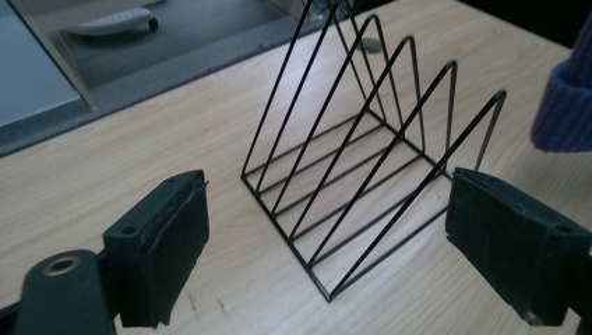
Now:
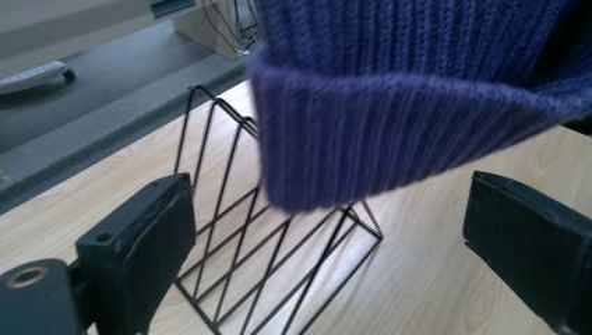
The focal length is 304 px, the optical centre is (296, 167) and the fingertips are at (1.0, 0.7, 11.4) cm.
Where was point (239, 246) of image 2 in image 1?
[331, 167]
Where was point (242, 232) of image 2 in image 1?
[336, 154]
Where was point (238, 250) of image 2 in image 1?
[328, 171]
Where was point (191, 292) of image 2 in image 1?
[271, 207]
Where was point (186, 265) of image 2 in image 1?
[269, 181]
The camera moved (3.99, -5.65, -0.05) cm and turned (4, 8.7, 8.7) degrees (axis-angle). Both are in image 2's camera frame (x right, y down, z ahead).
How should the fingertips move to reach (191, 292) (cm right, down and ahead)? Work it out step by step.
Same point in image 1: (271, 207)
Lens distortion: small
With the camera's turn undone = (271, 207) rotated by (-4, -8.7, -8.7) degrees = (231, 237)
Shift in y = 237 - 292 = -55 px
Pixels from centre = 237 - 167 = 70 px
Depth = (focal length · move down - pixels from centre · move ahead) / shift = (304 · (-5.65) - 70 · (-0.05)) / (-55) = (-1717.6 - (-3.5)) / (-55) = -1714.1 / (-55) = 31.2 cm
Right of the camera = (x - centre x) · depth / focal length = (191 - 296) · 31.2 / 304 = -10.8 cm
Down from the camera = (y - centre y) · depth / focal length = (292 - 167) · 31.2 / 304 = 12.8 cm
Offset = (right, down, depth) - fingertips = (-10.8, 12.8, 31.2) - (1.0, 0.7, 11.4) = (-11.8, 12.1, 19.8) cm
Between the fingers? no
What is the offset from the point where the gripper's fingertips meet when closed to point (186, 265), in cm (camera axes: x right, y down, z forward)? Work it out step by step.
Same point in image 1: (269, 181)
Lens distortion: small
With the camera's turn undone = (269, 181) rotated by (-4, -8.7, -8.7) degrees = (225, 211)
Shift in y = 211 - 265 = -54 px
Pixels from centre = 211 - 167 = 44 px
Depth = (focal length · move down - pixels from centre · move ahead) / shift = (304 · (-5.65) - 44 · (-0.05)) / (-54) = (-1717.6 - (-2.2)) / (-54) = -1715.4 / (-54) = 31.8 cm
Right of the camera = (x - centre x) · depth / focal length = (186 - 296) · 31.8 / 304 = -11.5 cm
Down from the camera = (y - centre y) · depth / focal length = (265 - 167) · 31.8 / 304 = 10.3 cm
Offset = (right, down, depth) - fingertips = (-11.5, 10.3, 31.8) - (1.0, 0.7, 11.4) = (-12.5, 9.6, 20.4) cm
Between the fingers? no
